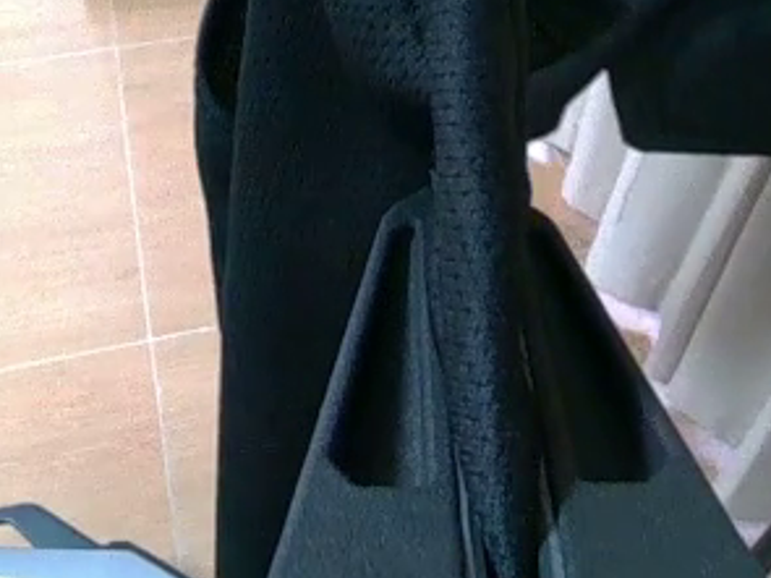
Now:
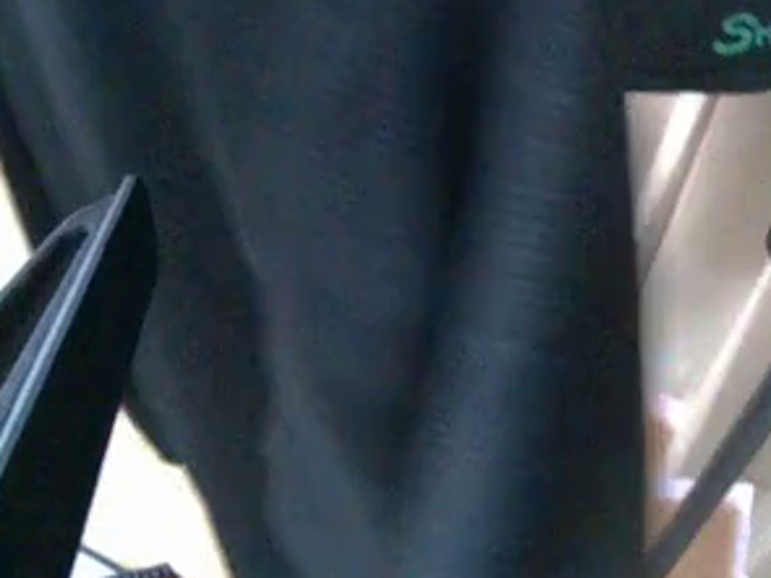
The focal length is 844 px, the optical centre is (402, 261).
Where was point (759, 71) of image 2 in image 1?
out of view
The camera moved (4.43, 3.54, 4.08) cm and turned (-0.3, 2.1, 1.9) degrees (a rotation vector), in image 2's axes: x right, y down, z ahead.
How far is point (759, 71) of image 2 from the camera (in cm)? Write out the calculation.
Match in image 1: out of view, so can't triangulate
Depth ≈ 66.6 cm
